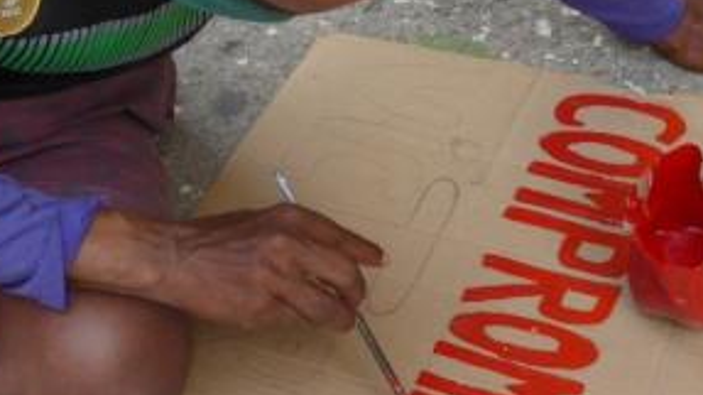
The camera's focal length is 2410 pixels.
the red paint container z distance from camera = 211 centimetres.
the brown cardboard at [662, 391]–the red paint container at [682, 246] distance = 13 centimetres.
